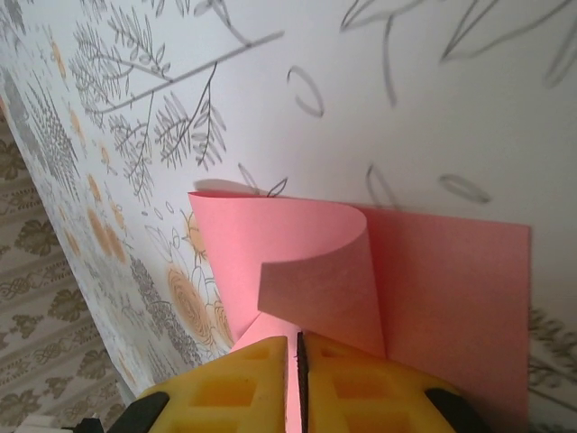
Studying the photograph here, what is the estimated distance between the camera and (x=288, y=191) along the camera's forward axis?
0.079 meters

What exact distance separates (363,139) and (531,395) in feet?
0.155

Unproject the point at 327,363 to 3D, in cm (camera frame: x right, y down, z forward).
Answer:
(0.8, 3.0, 7.3)

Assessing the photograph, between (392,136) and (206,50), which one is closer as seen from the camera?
(392,136)

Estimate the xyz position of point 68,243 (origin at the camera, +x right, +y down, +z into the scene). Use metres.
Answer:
(-0.298, 0.036, 0.466)

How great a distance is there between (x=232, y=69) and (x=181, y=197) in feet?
0.195

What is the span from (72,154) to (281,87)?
0.228 m

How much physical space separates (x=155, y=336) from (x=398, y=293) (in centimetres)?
23.0

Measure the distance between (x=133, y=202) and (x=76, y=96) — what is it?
2.60 inches

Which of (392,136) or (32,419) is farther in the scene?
(32,419)

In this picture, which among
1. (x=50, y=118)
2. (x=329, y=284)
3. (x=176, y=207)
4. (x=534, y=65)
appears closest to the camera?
(x=534, y=65)

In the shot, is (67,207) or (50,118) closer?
(50,118)

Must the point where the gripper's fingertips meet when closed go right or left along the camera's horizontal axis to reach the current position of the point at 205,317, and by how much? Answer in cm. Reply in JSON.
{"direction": "left", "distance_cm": 3.9}

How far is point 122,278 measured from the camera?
0.871ft

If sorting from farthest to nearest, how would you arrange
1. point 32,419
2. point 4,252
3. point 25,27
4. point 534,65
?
point 4,252 > point 25,27 > point 32,419 > point 534,65

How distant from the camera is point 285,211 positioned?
80 mm

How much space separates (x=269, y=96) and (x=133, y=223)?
0.460 feet

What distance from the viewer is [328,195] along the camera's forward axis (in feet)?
0.230

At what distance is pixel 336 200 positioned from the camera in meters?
0.069

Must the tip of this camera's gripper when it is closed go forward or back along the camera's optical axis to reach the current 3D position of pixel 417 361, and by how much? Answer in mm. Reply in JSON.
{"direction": "back", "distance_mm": 26}

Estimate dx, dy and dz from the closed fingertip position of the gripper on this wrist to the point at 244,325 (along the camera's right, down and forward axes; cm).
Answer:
(-1.7, 0.1, 2.3)

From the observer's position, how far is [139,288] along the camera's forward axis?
9.19 inches

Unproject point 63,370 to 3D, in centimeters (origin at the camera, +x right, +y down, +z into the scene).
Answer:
(-44.0, 29.8, 67.3)

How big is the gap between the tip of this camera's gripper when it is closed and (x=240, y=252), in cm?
3.1

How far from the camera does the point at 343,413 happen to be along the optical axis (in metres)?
0.056

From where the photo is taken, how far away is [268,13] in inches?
2.55

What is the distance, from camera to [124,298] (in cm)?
29.0
